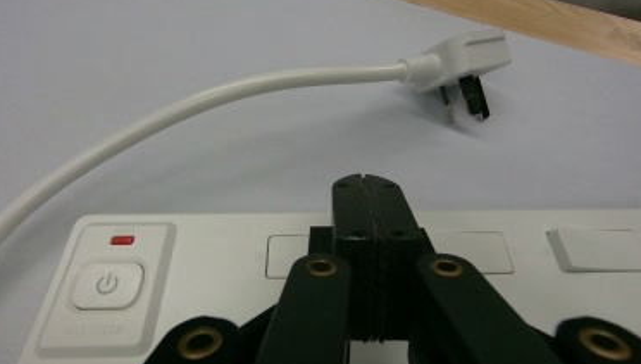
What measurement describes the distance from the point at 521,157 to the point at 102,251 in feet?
0.552

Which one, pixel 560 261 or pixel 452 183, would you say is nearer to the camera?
pixel 560 261

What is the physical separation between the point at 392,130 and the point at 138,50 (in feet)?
0.481

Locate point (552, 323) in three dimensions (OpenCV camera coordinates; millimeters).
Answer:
(62, 38, 98)

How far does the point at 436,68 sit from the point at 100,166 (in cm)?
15.1

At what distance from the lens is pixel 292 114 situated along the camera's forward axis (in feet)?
0.596

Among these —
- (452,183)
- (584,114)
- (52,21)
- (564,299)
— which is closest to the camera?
(564,299)

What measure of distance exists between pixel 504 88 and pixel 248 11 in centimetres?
15.8

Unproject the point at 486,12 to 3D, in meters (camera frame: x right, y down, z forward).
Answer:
(0.125, -0.127, 0.276)

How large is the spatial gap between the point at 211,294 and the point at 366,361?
0.155 ft

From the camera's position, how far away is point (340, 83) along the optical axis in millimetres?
145

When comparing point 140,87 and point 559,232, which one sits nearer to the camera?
point 559,232

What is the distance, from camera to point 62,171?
13.2 centimetres

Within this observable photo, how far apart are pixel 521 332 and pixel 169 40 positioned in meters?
0.224

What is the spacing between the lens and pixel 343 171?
16.2 centimetres

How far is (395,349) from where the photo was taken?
8.5cm

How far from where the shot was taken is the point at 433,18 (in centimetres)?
23.4

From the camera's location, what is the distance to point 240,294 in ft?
0.344

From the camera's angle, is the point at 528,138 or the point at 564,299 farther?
the point at 528,138

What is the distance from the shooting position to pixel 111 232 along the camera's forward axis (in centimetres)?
11.6

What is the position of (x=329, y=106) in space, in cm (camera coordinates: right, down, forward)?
(0.5, -3.8, 18.6)

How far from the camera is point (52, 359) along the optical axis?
0.096 m

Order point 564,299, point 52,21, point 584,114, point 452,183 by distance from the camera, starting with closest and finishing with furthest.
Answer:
point 564,299
point 452,183
point 584,114
point 52,21
